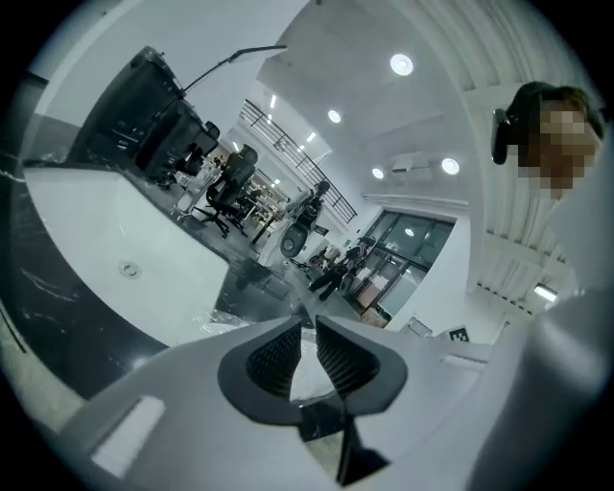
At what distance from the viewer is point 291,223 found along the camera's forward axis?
5.690 feet

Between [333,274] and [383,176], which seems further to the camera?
[383,176]

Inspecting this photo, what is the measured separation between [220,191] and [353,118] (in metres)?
5.572

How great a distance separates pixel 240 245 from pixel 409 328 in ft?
13.455

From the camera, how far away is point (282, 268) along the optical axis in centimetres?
290.3

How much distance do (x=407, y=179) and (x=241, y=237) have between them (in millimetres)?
6059

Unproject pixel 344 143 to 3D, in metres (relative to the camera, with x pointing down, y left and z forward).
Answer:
(-4.461, -1.672, 5.425)

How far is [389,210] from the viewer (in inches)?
236.69

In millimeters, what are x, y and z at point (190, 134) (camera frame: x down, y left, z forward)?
(-1300, 1356, 1163)

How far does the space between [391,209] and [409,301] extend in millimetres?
4154

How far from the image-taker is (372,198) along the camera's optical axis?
6498 millimetres

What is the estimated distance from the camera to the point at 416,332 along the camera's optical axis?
2.611 metres

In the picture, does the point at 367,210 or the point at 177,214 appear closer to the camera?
the point at 177,214

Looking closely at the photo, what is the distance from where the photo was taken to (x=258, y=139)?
4.682 metres

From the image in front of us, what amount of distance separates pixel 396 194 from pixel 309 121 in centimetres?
504.3

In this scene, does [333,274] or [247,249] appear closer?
[247,249]

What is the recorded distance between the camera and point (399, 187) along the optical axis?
5.302 metres

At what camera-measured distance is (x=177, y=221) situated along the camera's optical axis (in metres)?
0.318

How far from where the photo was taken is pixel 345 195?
6.729 meters

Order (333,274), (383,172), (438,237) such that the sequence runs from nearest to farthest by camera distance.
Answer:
(333,274) < (438,237) < (383,172)

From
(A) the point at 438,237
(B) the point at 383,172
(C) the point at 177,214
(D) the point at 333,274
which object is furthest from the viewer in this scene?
(B) the point at 383,172

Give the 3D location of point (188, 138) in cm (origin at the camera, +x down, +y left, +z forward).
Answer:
(-126.4, 138.9, 118.1)

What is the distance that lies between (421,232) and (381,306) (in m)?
3.038
